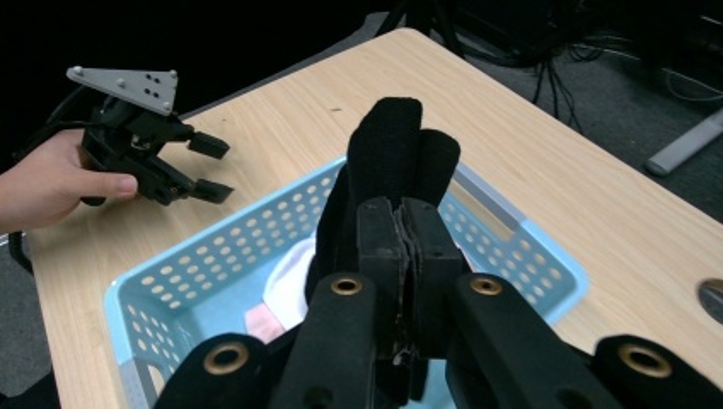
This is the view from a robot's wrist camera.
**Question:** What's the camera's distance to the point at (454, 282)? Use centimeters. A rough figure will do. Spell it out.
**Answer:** Seven centimetres

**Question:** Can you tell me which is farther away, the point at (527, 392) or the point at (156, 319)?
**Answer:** The point at (156, 319)

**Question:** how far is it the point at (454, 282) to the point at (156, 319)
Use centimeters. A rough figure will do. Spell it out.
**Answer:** Thirty-one centimetres

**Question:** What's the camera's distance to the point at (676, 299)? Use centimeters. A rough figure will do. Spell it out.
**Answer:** Thirty-four centimetres

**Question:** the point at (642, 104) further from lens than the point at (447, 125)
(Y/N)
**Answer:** Y

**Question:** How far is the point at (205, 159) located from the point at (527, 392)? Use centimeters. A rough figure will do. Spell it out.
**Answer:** Forty-seven centimetres

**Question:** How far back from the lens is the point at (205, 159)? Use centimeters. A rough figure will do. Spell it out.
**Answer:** Forty-six centimetres

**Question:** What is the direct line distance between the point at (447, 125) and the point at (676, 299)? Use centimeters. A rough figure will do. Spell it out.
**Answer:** Twenty-nine centimetres

